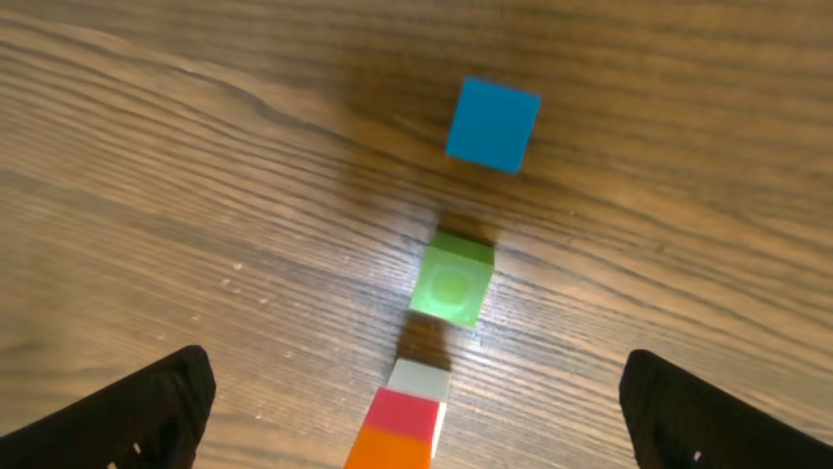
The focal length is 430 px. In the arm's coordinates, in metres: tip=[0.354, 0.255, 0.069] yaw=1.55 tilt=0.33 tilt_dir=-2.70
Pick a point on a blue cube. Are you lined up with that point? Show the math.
Blue cube: pixel (492, 124)
Going straight down, the gripper lands at: (442, 291)
Error right in the image ≈ 0.015 m
Error up in the image ≈ 0.059 m
Image right, in the arm's axes = (cos(yaw), sin(yaw)) = (cos(1.55), sin(1.55)) = (0.021, 1.000)
Image up, in the arm's axes = (-sin(yaw), cos(yaw)) = (-1.000, 0.021)
Move = error right * image right + error up * image up = 0.015 * (0.021, 1.000) + 0.059 * (-1.000, 0.021) = (-0.059, 0.016) m
New position = tip + move = (0.354, 0.255) + (-0.059, 0.016) = (0.295, 0.271) m
Distance to move = sqrt((-0.059)^2 + 0.016^2) = 0.061 m
Lined up (within 0.02 m)? 0.061 >= 0.02, so no
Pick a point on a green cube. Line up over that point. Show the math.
Green cube: pixel (452, 276)
Going straight down, the gripper lands at: (442, 291)
Error right in the image ≈ 0.004 m
Error up in the image ≈ 0.005 m
Image right, in the arm's axes = (cos(yaw), sin(yaw)) = (cos(1.55), sin(1.55)) = (0.021, 1.000)
Image up, in the arm's axes = (-sin(yaw), cos(yaw)) = (-1.000, 0.021)
Move = error right * image right + error up * image up = 0.004 * (0.021, 1.000) + 0.005 * (-1.000, 0.021) = (-0.005, 0.004) m
New position = tip + move = (0.354, 0.255) + (-0.005, 0.004) = (0.349, 0.259) m
Distance to move = sqrt((-0.005)^2 + 0.004^2) = 0.006 m
Lined up already (within 0.02 m)? 0.006 < 0.02, so yes
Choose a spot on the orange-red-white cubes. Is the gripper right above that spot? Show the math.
Orange-red-white cubes: pixel (404, 414)
Going straight down, the gripper lands at: (442, 291)
Error right in the image ≈ -0.011 m
Error up in the image ≈ -0.045 m
Image right, in the arm's axes = (cos(yaw), sin(yaw)) = (cos(1.55), sin(1.55)) = (0.021, 1.000)
Image up, in the arm's axes = (-sin(yaw), cos(yaw)) = (-1.000, 0.021)
Move = error right * image right + error up * image up = -0.011 * (0.021, 1.000) + (-0.045) * (-1.000, 0.021) = (0.045, -0.012) m
New position = tip + move = (0.354, 0.255) + (0.045, -0.012) = (0.399, 0.243) m
Distance to move = sqrt(0.045^2 + (-0.012)^2) = 0.047 m
Lined up (within 0.02 m)? 0.047 >= 0.02, so no
